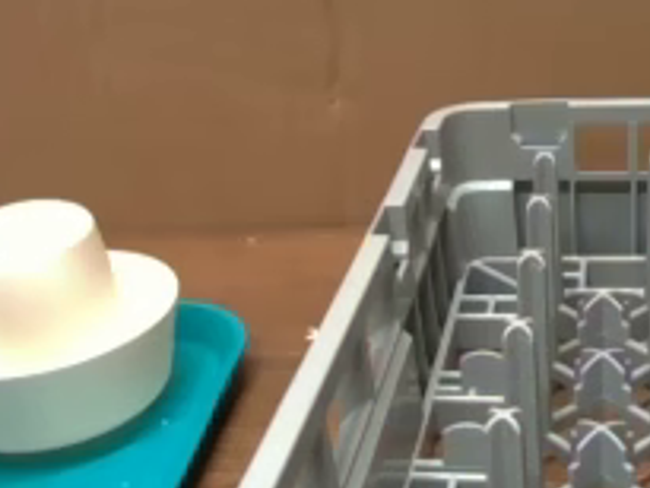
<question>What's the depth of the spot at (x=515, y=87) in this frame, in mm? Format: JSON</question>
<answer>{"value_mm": 595}</answer>
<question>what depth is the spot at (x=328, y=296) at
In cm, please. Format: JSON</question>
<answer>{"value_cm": 57.4}</answer>
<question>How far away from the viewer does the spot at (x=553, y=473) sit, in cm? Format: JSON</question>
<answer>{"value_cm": 39.5}</answer>
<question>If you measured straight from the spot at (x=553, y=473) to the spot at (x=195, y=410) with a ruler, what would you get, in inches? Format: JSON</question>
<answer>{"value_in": 6.4}</answer>
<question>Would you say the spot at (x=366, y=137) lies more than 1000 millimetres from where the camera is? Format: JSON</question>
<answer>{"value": false}</answer>
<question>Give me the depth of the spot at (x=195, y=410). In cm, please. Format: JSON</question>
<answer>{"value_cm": 47.0}</answer>
